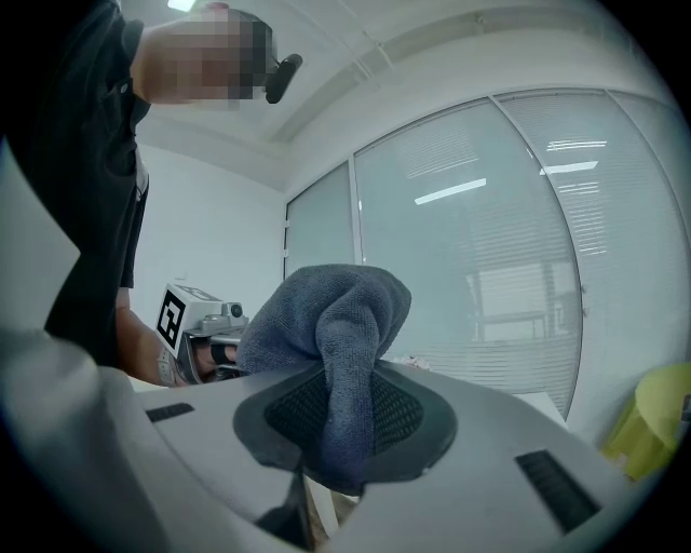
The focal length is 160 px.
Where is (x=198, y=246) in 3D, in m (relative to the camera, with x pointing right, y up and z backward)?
(-1.195, 0.232, -1.041)

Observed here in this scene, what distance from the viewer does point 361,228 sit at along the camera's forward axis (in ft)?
3.323

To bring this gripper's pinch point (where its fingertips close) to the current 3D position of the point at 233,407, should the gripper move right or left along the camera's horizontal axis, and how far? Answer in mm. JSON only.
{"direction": "left", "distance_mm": 35}

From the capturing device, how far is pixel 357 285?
0.092 metres

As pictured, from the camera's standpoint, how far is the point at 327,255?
46.99 inches

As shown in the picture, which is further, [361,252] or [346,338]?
[361,252]

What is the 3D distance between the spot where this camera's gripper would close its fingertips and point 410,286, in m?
0.756

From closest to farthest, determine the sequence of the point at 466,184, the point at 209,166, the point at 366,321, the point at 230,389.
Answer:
the point at 230,389
the point at 366,321
the point at 466,184
the point at 209,166

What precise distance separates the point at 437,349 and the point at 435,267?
386mm

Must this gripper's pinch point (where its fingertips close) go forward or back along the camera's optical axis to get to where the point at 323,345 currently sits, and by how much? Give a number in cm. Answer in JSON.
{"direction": "back", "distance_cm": 2.4}

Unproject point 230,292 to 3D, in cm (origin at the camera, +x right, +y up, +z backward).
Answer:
(-97.4, -14.0, -120.4)

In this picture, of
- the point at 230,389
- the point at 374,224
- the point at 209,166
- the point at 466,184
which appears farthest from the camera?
the point at 209,166

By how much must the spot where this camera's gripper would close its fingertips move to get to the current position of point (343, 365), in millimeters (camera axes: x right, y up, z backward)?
(6, 6, 28)

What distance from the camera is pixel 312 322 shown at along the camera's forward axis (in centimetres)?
8.9

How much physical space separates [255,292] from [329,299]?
1.521m

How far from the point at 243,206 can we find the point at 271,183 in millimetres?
515

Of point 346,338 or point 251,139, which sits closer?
point 346,338

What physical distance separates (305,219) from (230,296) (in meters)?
0.938

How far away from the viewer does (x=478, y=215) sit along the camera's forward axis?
1.932ft

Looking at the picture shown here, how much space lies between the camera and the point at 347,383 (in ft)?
0.254

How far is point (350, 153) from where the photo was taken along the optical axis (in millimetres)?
1112

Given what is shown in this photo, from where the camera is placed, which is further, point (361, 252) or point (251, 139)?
point (251, 139)

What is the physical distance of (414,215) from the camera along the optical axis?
0.797 metres

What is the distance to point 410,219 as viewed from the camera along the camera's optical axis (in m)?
0.808

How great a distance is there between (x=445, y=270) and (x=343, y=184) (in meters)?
0.936

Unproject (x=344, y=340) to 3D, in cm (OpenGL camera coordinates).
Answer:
(-0.1, -3.4, -8.0)

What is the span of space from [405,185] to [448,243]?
42.5 centimetres
